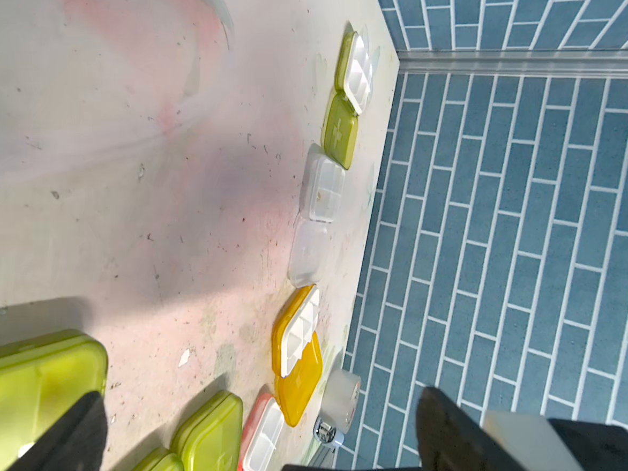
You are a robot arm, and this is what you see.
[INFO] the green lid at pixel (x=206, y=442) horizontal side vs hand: left
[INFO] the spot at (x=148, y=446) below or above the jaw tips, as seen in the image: below
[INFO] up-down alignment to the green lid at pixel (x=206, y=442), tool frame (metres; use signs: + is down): 0.187
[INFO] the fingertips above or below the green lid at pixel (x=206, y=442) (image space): above
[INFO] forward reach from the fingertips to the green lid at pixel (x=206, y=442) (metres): 0.096
